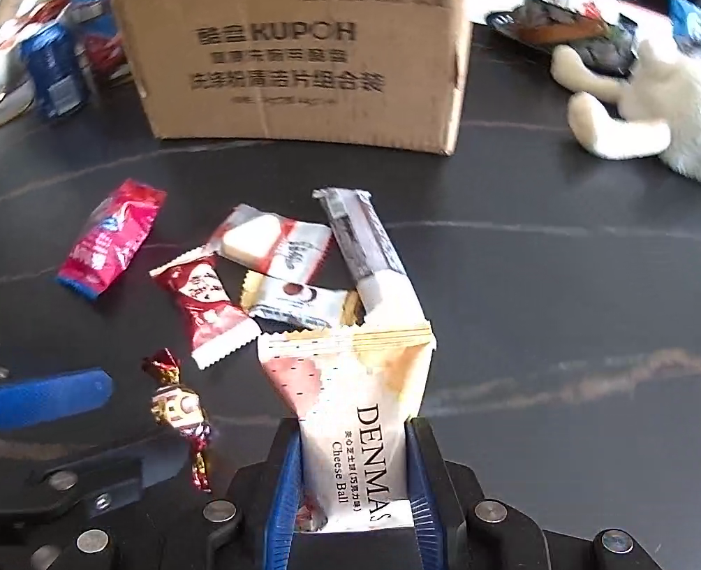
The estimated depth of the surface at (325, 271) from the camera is 21.9 cm.
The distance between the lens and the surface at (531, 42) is 39.6 cm.
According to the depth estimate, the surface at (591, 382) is 17.5 cm from the camera.
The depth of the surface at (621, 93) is 32.7 cm.
